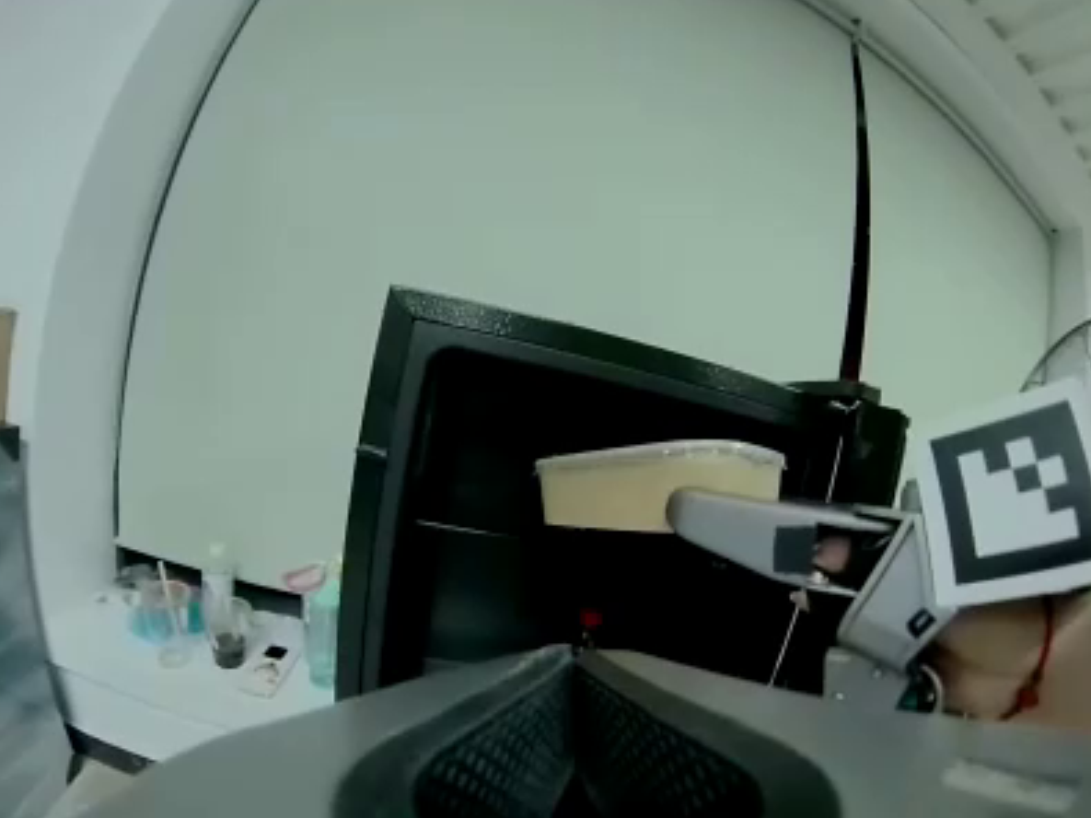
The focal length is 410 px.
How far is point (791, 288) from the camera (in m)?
0.950
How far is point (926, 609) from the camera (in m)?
0.110
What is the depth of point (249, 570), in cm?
75.6
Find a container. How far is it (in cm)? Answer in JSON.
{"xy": [617, 490], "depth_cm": 26.5}
